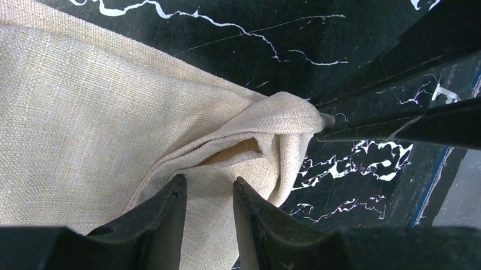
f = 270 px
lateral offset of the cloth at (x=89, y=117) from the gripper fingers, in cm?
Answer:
left: 5.0
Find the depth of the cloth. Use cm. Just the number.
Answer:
11.6
